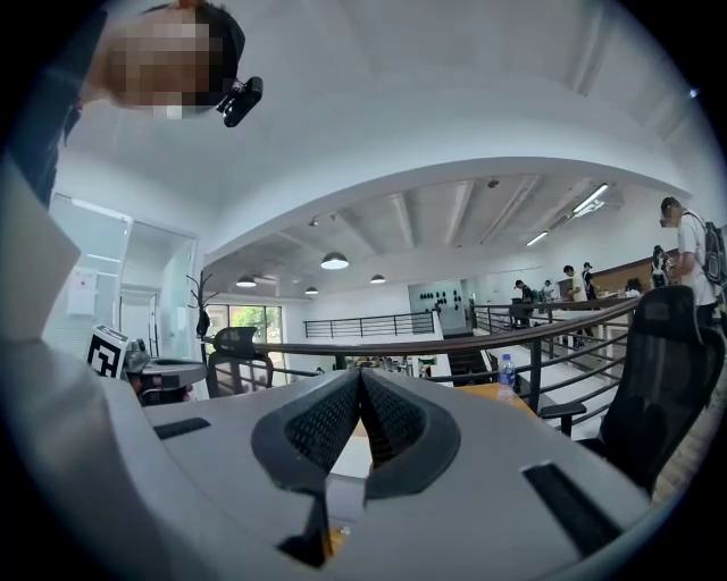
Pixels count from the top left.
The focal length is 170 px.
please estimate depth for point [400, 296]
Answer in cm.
663.1 centimetres or so.
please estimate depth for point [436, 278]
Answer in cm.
593.0 centimetres or so.
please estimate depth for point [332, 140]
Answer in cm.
140.7 centimetres or so.
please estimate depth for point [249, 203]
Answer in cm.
171.8 centimetres or so.
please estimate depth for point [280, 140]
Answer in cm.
173.5 centimetres or so.
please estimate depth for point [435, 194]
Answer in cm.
358.8 centimetres or so.
